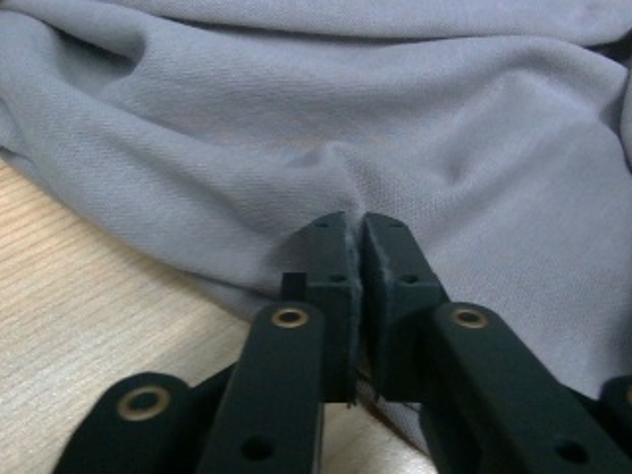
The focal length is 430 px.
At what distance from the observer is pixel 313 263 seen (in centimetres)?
8.2

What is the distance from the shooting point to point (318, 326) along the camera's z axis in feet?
0.225

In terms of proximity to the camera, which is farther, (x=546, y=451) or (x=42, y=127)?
(x=42, y=127)

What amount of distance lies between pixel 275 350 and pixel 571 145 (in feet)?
0.418

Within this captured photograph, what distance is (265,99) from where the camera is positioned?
11.5 centimetres

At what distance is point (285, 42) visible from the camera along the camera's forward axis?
140 mm

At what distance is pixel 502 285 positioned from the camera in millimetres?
103

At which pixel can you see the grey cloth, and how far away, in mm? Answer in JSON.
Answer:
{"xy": [390, 149], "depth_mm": 124}

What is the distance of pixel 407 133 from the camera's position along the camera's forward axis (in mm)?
131

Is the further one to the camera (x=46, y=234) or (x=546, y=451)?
(x=46, y=234)

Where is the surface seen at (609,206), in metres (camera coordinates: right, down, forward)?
(0.087, -0.009, 0.126)

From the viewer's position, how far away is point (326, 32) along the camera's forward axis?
5.59 inches

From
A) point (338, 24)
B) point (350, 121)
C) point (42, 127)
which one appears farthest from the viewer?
point (338, 24)

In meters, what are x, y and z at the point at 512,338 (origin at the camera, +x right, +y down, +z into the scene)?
(0.030, 0.015, 0.065)

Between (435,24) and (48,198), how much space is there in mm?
138

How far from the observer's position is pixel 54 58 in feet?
0.374

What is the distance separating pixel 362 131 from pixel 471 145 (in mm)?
34
